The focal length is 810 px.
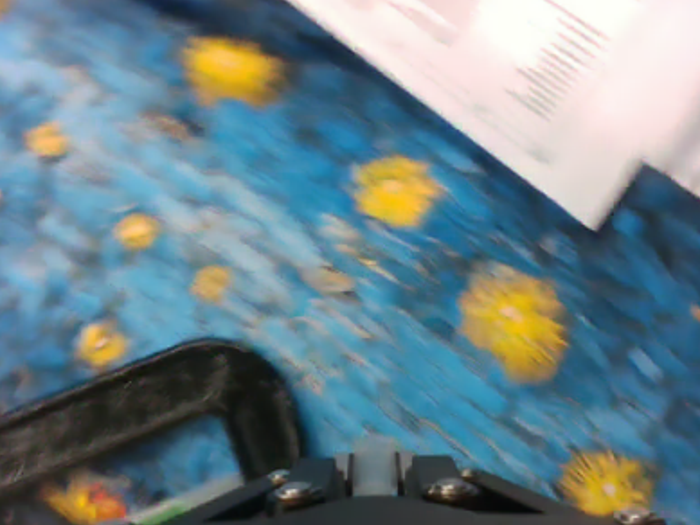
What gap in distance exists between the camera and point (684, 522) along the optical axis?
44.7 centimetres

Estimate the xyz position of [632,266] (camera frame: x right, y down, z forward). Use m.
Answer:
(0.164, 0.003, 0.465)

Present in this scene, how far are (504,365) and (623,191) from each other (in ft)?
0.407

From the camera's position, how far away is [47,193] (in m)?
0.497

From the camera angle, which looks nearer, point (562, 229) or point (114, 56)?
point (562, 229)

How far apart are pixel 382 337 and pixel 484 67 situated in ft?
0.558

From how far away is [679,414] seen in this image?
1.488 feet

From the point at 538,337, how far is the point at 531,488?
0.084 m

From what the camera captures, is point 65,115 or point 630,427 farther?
point 65,115

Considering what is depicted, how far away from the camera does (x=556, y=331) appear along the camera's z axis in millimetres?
465

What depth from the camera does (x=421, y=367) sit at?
469 mm

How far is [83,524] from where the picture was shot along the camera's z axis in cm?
47.3

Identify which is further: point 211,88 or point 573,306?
point 211,88

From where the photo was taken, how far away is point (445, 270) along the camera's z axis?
0.474 meters

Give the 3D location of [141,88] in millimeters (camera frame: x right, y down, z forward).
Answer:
(-126, -106, 499)

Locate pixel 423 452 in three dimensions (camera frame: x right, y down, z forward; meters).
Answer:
(0.042, 0.108, 0.463)

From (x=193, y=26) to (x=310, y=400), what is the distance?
0.237m

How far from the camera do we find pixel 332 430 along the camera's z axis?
18.45 inches

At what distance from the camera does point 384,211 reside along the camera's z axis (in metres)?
0.481

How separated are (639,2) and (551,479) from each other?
28.6 cm

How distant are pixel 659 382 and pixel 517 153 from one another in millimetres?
154
